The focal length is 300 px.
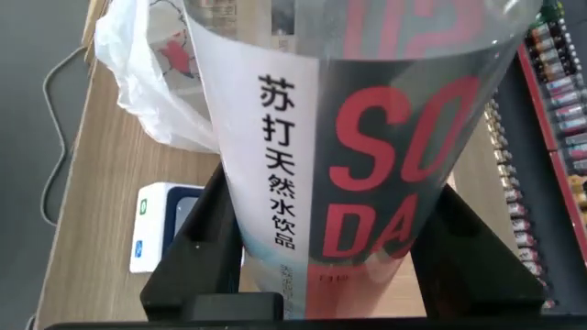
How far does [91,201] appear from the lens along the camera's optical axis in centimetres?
30.3

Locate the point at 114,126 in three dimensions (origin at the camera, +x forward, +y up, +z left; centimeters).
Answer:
(33.9, 4.2, 20.2)

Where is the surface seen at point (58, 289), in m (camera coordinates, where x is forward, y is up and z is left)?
(0.268, -0.114, 0.212)

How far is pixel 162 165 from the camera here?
37.7cm

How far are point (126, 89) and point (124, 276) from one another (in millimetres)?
196

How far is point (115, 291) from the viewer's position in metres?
0.295

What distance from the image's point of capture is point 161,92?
12.09 inches

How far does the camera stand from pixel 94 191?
309mm

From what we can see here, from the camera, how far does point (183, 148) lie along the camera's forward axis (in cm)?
38.8

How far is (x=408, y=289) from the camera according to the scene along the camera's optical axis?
1.281ft

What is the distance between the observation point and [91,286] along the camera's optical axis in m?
0.285

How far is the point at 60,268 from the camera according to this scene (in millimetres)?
273

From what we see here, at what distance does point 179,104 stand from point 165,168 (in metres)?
0.094

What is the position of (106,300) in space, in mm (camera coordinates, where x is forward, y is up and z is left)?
(289, -134, 181)
